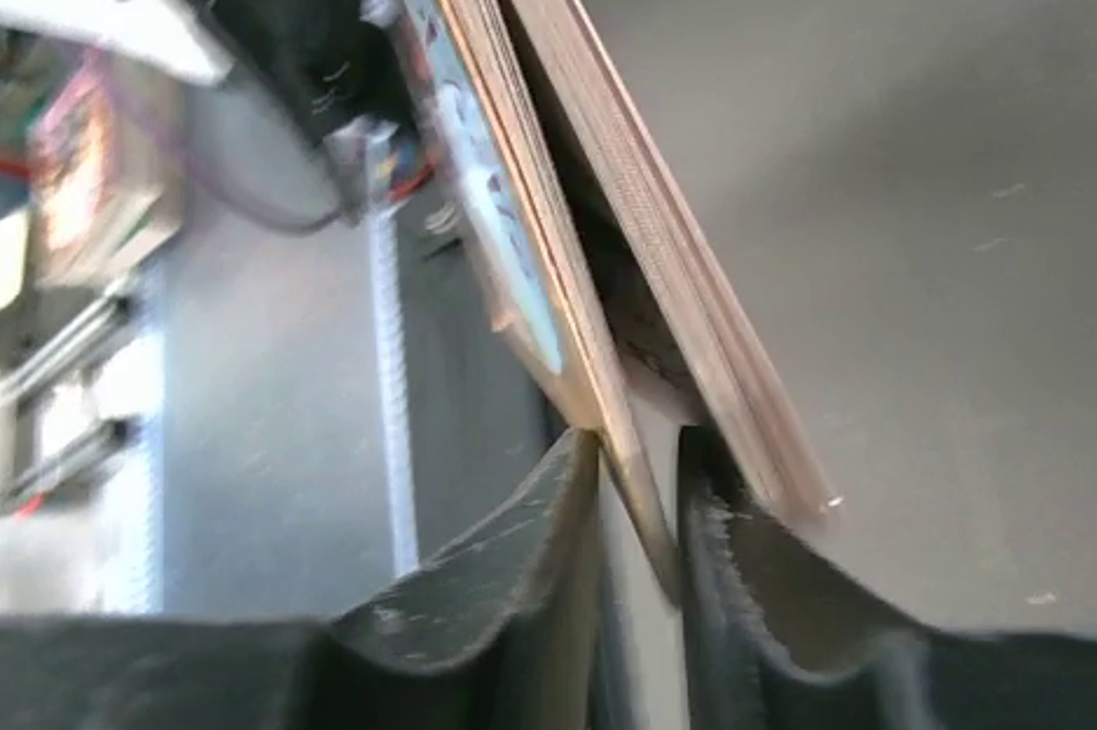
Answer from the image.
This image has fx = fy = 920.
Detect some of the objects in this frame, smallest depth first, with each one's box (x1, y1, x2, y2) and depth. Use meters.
silver metal rod: [2, 419, 133, 512], 0.814 m
silver metal rod: [7, 295, 131, 405], 0.871 m

